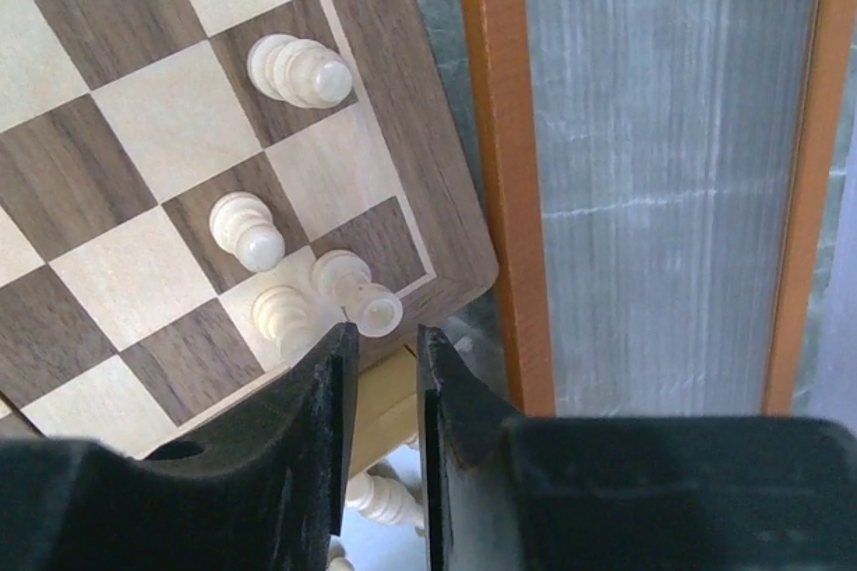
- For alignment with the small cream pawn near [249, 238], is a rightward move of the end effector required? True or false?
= False
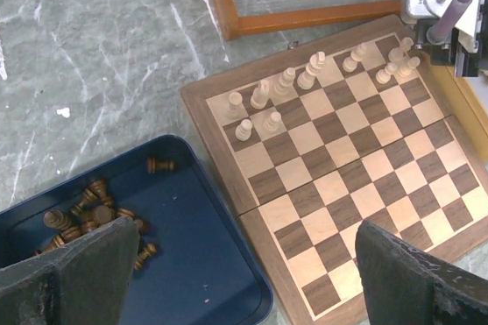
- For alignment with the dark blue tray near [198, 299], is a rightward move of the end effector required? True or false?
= False
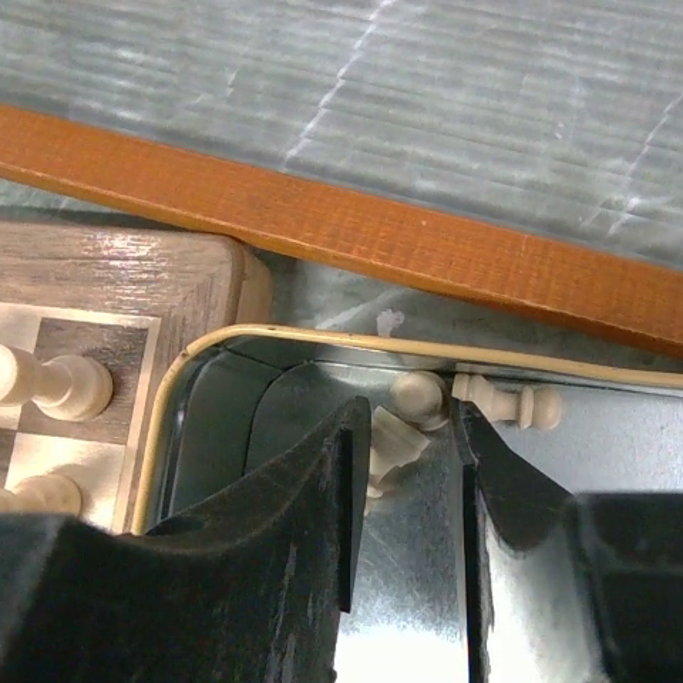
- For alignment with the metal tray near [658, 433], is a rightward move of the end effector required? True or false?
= True
